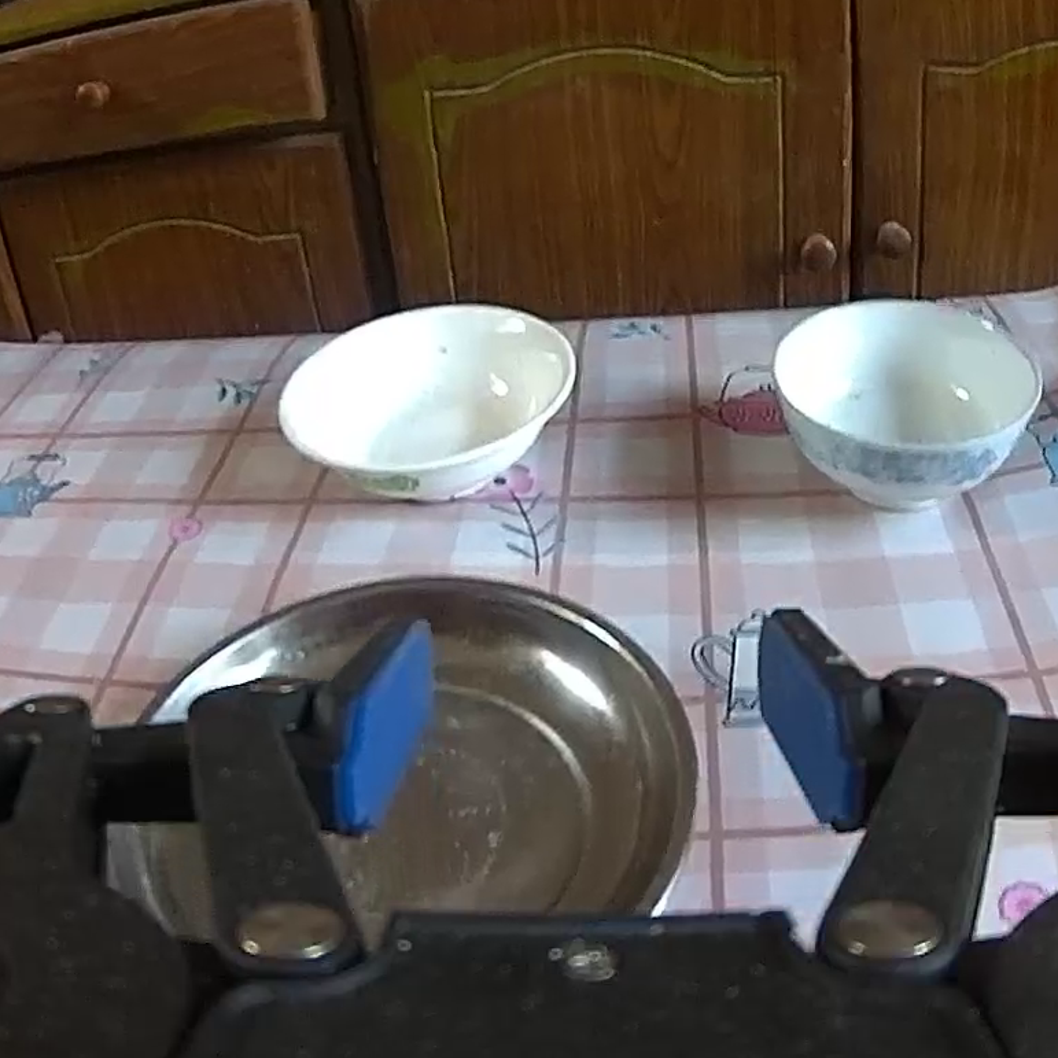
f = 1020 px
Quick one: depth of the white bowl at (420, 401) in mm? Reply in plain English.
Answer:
The distance from the camera to the white bowl at (420, 401) comes out to 571 mm.
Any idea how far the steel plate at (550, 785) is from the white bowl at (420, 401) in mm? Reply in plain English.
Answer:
In the real scene, the steel plate at (550, 785) and the white bowl at (420, 401) are separated by 271 mm, point to point.
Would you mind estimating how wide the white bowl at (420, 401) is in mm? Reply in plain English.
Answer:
The width across the white bowl at (420, 401) works out to 147 mm.
